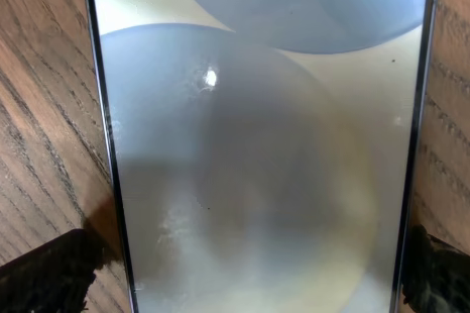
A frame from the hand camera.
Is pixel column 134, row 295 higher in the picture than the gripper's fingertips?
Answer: No.
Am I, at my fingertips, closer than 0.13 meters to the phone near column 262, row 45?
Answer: Yes.
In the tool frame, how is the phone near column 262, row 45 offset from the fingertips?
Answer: Right 0.003 meters, then up 0.056 meters, then forward 0.008 meters.
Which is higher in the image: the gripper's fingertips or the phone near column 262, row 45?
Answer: The phone near column 262, row 45.
